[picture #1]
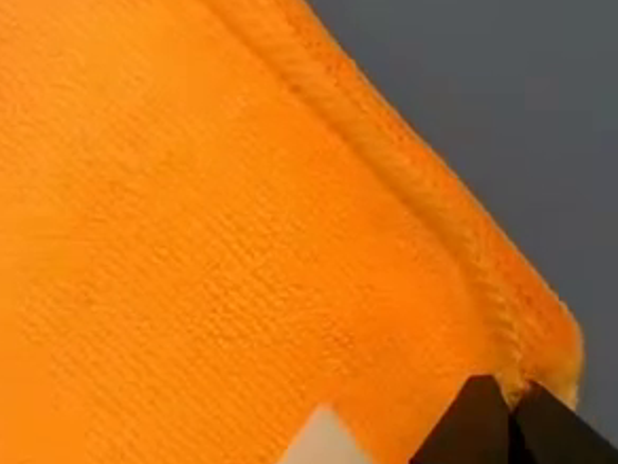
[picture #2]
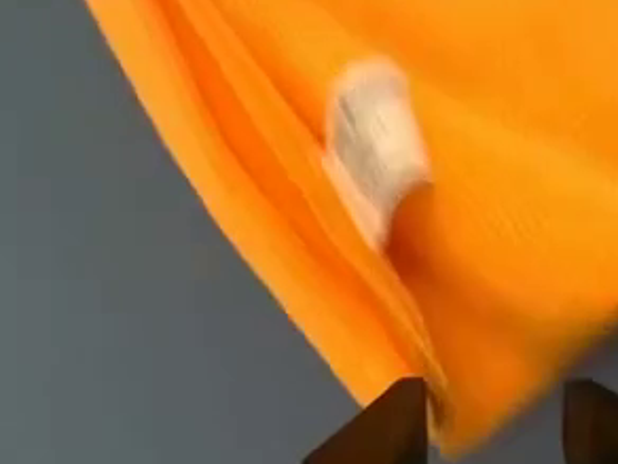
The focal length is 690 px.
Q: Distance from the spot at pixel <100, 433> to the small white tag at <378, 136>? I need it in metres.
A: Roughly 0.099 m
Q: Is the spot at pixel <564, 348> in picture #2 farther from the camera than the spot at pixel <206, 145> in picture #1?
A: No
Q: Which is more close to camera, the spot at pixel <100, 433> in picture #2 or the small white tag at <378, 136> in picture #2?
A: The small white tag at <378, 136> in picture #2
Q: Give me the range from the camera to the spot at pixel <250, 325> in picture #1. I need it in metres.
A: Roughly 0.126 m
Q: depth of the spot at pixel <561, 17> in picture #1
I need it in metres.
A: Roughly 0.136 m
